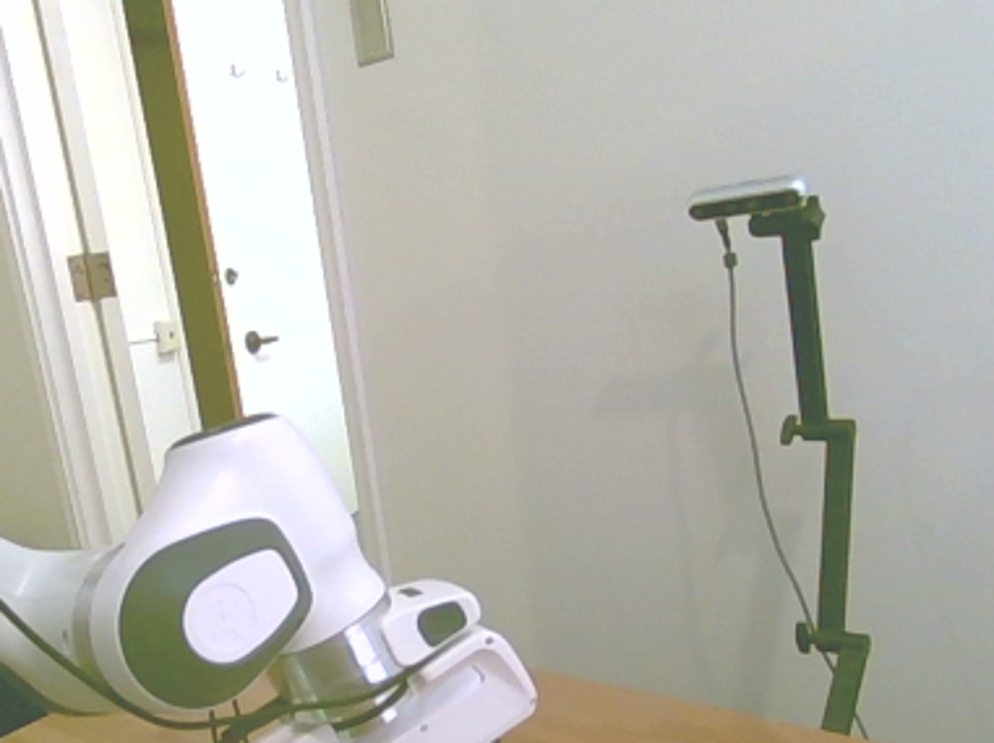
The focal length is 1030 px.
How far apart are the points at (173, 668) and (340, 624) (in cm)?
11.1
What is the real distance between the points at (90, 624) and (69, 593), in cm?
3.9
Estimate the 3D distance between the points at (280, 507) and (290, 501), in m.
0.007
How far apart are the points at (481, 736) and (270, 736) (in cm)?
13.2
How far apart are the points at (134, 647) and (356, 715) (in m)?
0.158
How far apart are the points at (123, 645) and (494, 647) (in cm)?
23.8
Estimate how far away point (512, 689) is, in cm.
64.9
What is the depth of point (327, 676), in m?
0.582
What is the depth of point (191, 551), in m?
0.513
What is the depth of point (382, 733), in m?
0.622
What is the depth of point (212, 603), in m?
0.508
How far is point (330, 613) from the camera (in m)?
0.577
